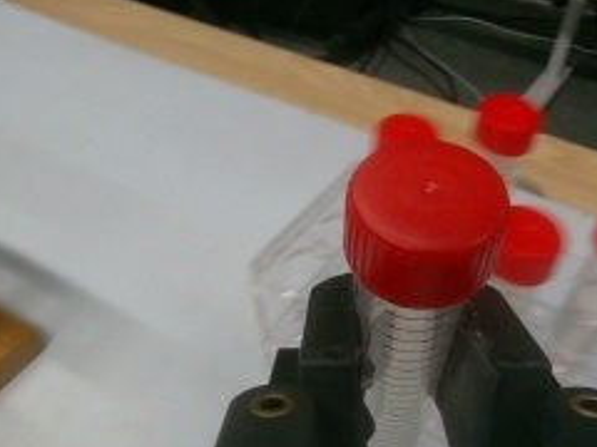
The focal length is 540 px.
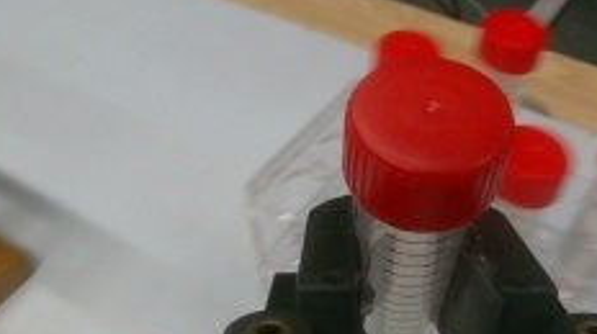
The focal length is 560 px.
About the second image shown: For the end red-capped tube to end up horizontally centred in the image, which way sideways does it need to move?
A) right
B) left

B

